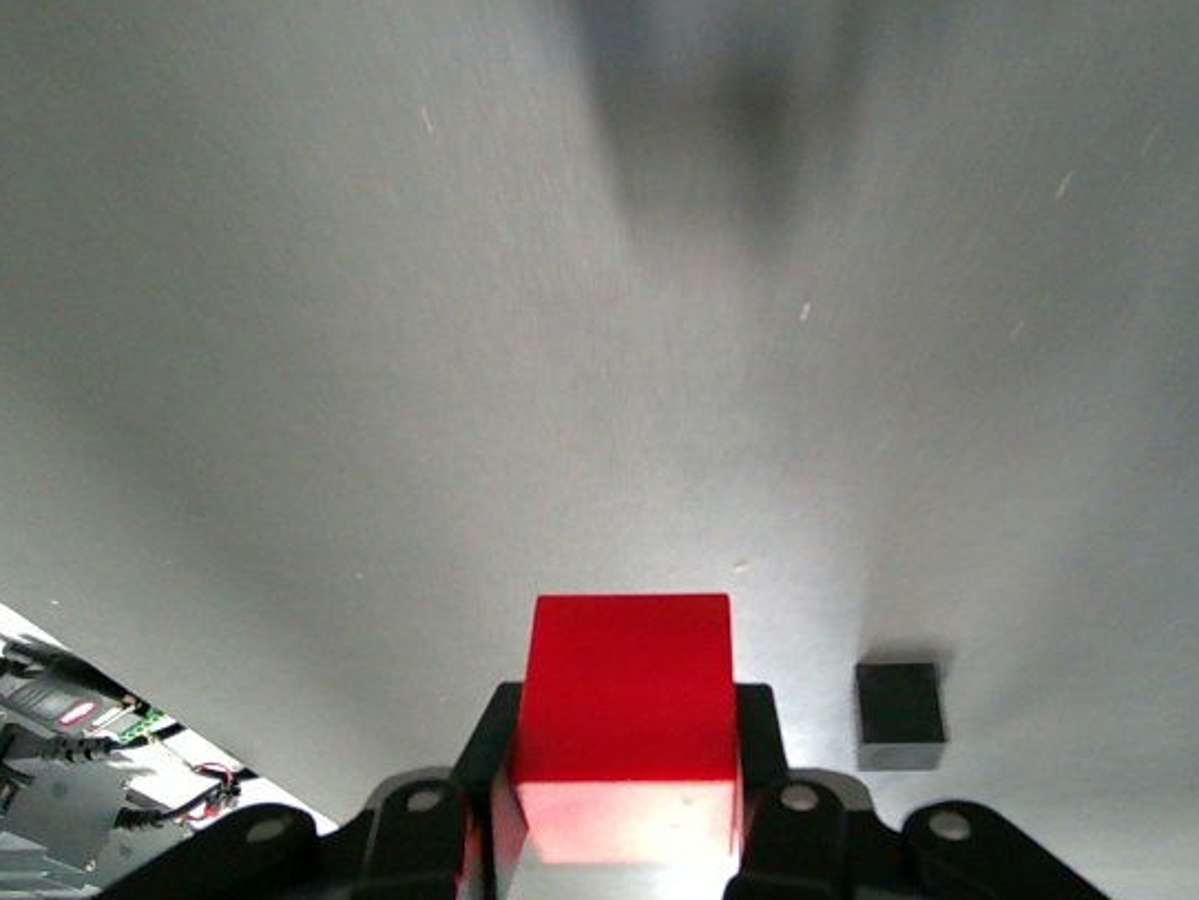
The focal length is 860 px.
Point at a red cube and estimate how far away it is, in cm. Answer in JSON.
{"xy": [629, 728], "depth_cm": 13.2}
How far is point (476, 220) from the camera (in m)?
0.187
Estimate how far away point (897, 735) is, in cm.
34.1
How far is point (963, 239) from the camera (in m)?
0.188
